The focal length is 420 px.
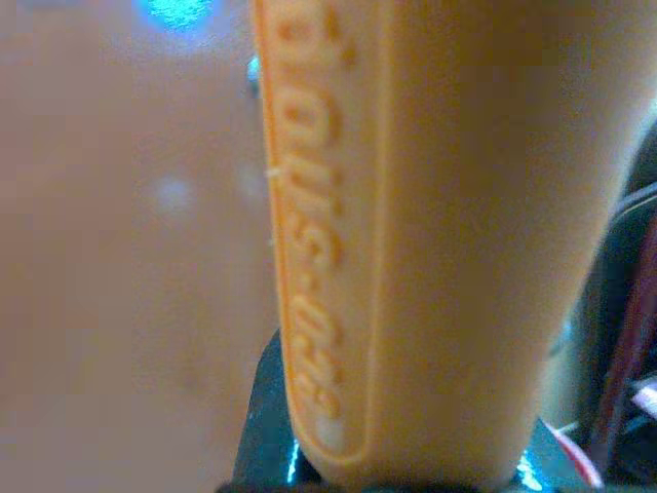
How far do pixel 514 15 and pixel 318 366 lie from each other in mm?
52

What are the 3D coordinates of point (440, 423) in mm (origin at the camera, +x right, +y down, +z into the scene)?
(16, 26, 61)

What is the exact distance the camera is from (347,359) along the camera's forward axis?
0.063 m

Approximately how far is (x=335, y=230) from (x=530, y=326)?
29mm

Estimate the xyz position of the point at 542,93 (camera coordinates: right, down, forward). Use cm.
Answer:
(2.1, -1.5, 4.2)

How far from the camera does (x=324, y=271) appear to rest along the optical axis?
0.060m

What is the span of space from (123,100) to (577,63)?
0.453 metres

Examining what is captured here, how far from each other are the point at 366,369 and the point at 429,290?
1.6cm

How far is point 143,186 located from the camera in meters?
0.447

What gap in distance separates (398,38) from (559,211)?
1.06 inches

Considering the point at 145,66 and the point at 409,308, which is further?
the point at 145,66

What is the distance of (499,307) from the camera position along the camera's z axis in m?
0.054

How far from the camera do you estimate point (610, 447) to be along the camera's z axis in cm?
86.4

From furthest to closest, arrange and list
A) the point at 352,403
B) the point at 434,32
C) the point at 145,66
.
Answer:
the point at 145,66 > the point at 352,403 > the point at 434,32

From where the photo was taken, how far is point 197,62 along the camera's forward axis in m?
0.427

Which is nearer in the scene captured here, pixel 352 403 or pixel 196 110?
pixel 352 403

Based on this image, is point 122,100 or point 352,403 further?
point 122,100

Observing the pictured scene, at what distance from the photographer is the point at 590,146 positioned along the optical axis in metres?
0.045

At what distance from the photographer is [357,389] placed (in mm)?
63

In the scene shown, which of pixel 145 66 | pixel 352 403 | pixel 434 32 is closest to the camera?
pixel 434 32

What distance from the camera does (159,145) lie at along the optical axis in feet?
1.432

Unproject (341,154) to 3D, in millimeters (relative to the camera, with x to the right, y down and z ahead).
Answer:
(1, -11, 53)

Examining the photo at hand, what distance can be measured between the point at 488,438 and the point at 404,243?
0.033 m
